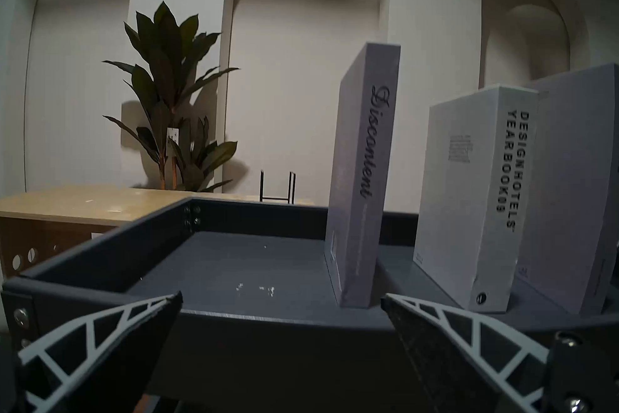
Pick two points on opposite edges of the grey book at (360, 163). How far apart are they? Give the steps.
True size: about 23.7 cm
Edge pixels: (347, 306), (372, 43)
Apparent size = sqrt((372 - 347)^2 + (306 - 43)^2) = 264 px
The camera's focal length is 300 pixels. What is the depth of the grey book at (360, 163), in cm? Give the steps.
Depth = focal length * true size / apparent size = 300 * 23.7 / 264 = 26.9 cm
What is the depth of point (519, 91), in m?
0.244
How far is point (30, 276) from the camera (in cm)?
16.7
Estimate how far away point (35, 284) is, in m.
0.159
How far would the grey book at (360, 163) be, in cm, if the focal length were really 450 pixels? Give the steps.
Depth = focal length * true size / apparent size = 450 * 23.7 / 264 = 40.4 cm
